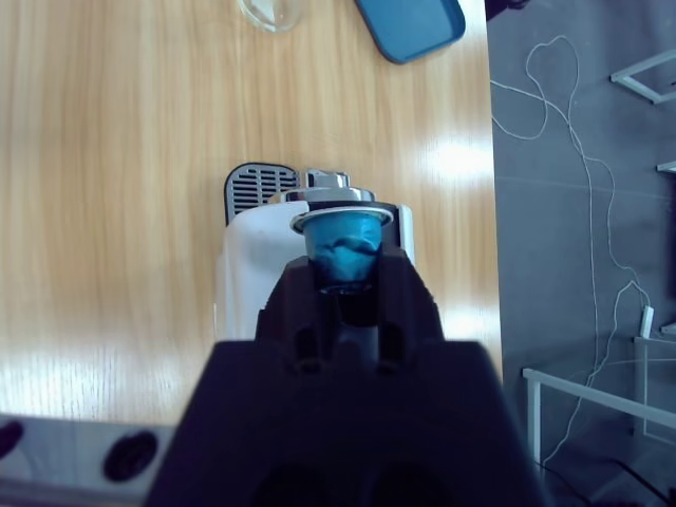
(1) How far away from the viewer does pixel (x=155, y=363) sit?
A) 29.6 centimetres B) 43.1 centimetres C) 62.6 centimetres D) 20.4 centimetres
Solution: A
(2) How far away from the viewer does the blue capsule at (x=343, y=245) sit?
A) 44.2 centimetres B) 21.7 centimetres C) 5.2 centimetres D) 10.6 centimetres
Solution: D
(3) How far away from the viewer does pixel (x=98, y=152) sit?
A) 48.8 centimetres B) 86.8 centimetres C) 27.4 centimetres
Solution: C
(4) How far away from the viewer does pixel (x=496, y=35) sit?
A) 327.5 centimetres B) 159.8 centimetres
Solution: B
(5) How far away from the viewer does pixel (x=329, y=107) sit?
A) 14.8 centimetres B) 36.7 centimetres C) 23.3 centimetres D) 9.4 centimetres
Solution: B
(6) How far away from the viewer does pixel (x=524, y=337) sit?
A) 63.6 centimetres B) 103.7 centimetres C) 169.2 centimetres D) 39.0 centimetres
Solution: C
